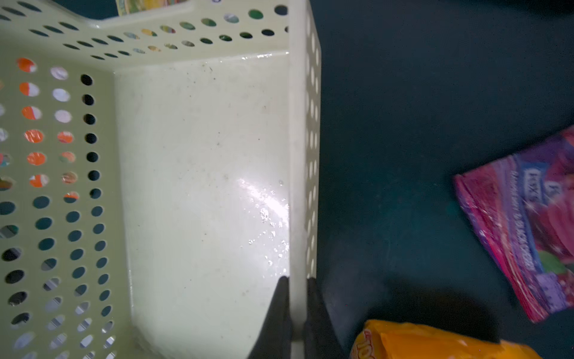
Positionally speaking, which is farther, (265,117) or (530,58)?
(530,58)

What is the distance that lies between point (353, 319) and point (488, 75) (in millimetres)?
259

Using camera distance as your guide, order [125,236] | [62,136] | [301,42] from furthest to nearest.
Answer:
1. [125,236]
2. [62,136]
3. [301,42]

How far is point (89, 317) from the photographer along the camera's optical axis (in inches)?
6.87

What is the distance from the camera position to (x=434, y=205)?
19.8 cm

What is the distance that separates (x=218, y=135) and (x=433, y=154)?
20.1 cm

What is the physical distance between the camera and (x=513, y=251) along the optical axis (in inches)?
6.73

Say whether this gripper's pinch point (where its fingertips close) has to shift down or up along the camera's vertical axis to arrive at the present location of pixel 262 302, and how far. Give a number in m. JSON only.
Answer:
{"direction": "down", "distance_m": 0.048}

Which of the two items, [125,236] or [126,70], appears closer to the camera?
[126,70]

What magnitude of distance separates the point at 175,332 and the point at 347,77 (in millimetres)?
293

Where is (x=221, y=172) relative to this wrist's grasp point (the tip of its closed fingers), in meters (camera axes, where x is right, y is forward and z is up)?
(-0.059, 0.069, 0.053)

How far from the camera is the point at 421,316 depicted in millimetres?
201

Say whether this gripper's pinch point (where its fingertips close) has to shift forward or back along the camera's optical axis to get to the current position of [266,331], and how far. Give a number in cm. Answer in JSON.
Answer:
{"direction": "back", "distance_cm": 2.7}

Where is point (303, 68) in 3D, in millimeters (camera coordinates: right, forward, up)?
(4, 69, 34)

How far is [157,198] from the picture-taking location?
0.18m

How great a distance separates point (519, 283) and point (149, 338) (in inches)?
13.86

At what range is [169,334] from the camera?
19.7cm

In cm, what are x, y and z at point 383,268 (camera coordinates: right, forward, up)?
(9.3, 20.6, -8.9)

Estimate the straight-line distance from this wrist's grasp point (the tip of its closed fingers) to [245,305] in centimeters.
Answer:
10.3

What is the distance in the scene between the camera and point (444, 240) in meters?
0.20

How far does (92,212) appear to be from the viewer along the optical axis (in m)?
0.17

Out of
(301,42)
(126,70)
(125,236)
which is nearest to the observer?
(301,42)

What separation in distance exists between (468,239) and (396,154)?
101mm

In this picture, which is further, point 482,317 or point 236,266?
point 482,317

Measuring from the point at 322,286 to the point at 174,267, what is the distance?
148 millimetres

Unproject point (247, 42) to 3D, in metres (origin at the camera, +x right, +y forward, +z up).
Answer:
(-0.032, 0.142, 0.088)

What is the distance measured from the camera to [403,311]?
0.20m
